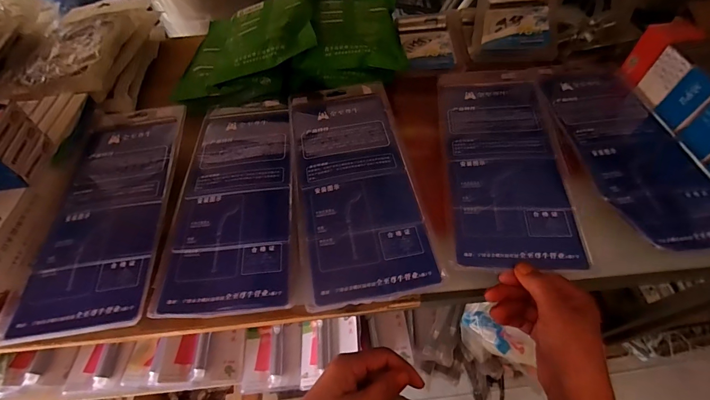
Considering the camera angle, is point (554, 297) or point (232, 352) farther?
point (232, 352)

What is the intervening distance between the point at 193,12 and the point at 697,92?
197.5cm

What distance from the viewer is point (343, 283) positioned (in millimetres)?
332

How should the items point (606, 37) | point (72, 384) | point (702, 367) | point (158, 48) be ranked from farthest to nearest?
point (702, 367) → point (72, 384) → point (158, 48) → point (606, 37)

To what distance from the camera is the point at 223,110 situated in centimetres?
50.4

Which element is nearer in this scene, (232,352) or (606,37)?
(606,37)

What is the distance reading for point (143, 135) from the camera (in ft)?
1.57

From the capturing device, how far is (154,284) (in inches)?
13.24

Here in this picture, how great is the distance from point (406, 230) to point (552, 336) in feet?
0.53

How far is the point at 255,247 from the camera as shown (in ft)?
1.20

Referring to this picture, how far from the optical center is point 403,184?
15.59 inches

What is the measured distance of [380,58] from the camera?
0.52 meters

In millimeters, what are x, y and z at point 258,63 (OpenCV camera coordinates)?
(-145, -204, 501)

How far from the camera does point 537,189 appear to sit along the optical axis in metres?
0.39

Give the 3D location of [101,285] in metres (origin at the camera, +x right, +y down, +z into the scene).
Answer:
(-0.267, 0.090, 0.350)

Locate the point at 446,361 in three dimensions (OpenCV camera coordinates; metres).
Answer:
(0.200, 0.352, 0.729)

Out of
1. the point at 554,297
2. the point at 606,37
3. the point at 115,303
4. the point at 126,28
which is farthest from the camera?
the point at 126,28

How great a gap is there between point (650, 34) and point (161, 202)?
0.70m

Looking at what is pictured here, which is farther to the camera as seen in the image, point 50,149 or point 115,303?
point 50,149

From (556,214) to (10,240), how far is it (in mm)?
608

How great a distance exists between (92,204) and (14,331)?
150 mm

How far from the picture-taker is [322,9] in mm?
589

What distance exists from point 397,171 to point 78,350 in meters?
0.90
